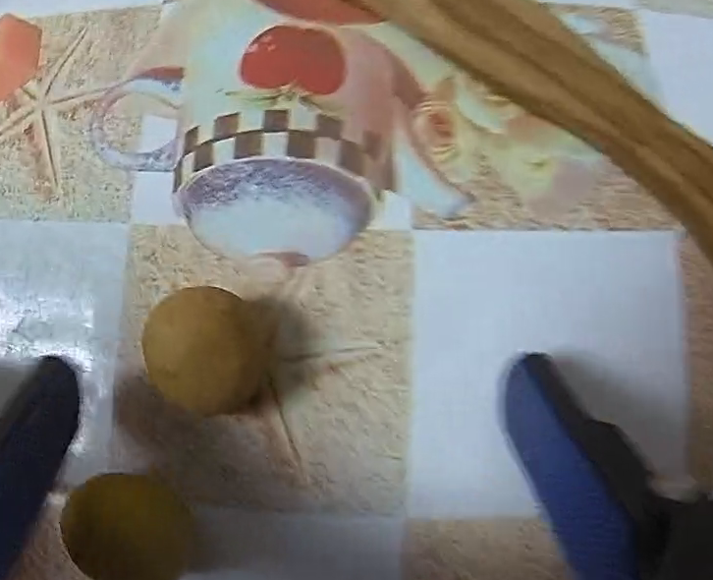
Prompt: Give the depth of pixel (43,19) relative to the camera. Measure in cm. Leave out the unit.
Response: 14.7

Prompt: Distance, pixel (416,525) to pixel (469,113)? Measure in cm. Leave out the unit.
Response: 9.5

Prompt: the depth at pixel (549,545)? Measure in cm. Leave out the unit.
Response: 12.2

Prompt: pixel (317,459) further than 7 cm from cam
Return a boolean.
Response: True

Prompt: What's the distance to pixel (416,525) from the camera position? Measure in cm. Leave out the unit.
Response: 12.4

Prompt: Say how far pixel (182,43) is from pixel (341,429). Measure in cm. Leave out the unit.
Response: 10.4

Prompt: Give the depth of pixel (182,43) relative to the camera. Measure in cm. Leave out the unit.
Response: 14.4

Prompt: Work out how far pixel (469,113) is from the camera's viewpoint. Measure in cm. Leave out the unit.
Response: 13.8

